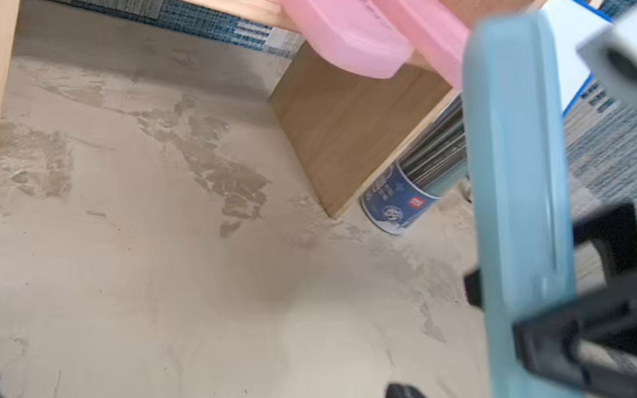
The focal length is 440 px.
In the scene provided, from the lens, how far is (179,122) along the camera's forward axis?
1.610ft

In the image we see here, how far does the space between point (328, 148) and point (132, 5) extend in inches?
13.25

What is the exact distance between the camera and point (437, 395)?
46.8 centimetres

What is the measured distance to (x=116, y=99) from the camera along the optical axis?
45.2cm

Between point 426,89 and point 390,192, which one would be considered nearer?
point 426,89

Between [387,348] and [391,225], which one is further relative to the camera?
[391,225]

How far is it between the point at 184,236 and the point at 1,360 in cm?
17.7

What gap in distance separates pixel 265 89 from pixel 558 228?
1.729ft

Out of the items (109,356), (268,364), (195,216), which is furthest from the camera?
(195,216)

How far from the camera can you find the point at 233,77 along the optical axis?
62.2cm

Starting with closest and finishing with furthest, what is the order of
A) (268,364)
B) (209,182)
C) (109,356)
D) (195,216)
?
(109,356) → (268,364) → (195,216) → (209,182)

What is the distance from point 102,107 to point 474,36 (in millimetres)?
381

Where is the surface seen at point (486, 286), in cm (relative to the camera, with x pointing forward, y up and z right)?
(18.0, -2.8, 5.5)

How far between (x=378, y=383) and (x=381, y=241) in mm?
179

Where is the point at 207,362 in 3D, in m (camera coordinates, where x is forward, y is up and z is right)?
(0.338, -0.116, -0.086)

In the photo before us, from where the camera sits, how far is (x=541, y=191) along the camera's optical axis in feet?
0.571

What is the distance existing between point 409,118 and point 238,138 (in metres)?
0.194

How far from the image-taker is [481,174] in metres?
0.180

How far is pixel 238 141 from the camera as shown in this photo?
0.535 m

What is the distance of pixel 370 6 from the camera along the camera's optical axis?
0.312 meters

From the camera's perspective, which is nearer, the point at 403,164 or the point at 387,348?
the point at 387,348

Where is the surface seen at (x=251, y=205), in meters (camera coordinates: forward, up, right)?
(0.476, -0.006, -0.075)

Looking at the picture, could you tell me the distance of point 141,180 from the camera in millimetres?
403
